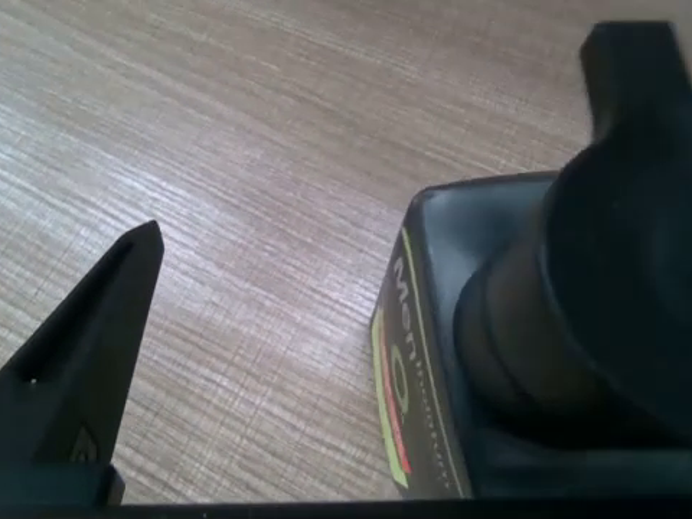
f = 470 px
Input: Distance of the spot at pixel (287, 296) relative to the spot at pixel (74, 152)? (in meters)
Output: about 0.108 m
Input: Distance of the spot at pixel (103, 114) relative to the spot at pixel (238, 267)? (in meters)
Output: about 0.092 m
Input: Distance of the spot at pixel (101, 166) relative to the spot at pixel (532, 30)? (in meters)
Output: about 0.199 m
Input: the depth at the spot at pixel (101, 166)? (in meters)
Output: about 0.183 m
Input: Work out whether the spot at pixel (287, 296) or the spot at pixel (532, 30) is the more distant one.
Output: the spot at pixel (532, 30)
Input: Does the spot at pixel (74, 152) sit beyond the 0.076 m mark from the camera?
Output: yes
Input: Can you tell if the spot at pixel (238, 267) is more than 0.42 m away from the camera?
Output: no
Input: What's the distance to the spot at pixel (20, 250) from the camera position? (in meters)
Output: about 0.170 m
